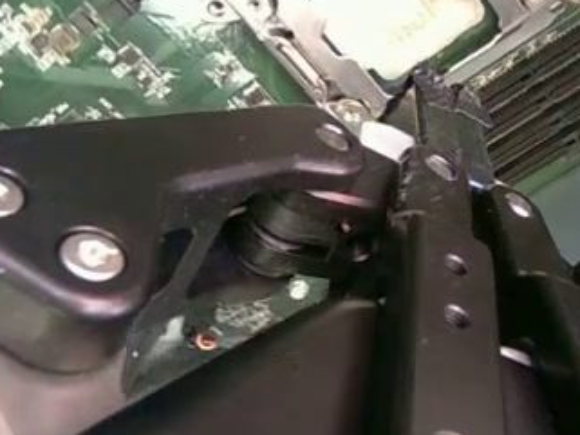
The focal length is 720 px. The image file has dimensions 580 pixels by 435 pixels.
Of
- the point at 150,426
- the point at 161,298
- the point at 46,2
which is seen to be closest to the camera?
the point at 150,426

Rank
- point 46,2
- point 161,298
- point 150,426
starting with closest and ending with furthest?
point 150,426, point 161,298, point 46,2

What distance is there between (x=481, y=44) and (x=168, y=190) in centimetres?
15.5

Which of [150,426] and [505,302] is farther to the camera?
[505,302]

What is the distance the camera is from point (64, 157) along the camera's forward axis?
83 mm

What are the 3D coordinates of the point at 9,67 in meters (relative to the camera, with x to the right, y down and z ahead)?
(-0.088, -0.048, 0.236)

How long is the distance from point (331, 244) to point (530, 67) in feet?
0.451

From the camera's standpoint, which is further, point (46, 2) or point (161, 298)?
point (46, 2)

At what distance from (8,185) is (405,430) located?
46mm

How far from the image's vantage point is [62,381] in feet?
0.239

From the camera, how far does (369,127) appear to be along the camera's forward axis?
0.434 ft

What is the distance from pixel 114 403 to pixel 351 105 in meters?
0.168

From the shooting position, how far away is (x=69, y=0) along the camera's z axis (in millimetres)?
221

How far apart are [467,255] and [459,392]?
27mm

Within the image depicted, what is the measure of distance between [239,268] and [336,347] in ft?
0.107

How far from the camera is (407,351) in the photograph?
7.4 cm

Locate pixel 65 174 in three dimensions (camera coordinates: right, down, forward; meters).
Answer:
(-0.024, -0.005, 0.081)

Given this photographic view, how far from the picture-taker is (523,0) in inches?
8.04

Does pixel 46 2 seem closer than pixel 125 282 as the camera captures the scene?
No

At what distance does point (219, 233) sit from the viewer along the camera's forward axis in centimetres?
11.1

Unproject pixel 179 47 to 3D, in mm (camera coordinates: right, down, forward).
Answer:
(-34, -53, 227)

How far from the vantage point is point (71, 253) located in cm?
7.2

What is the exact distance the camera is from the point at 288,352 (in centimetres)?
7.7
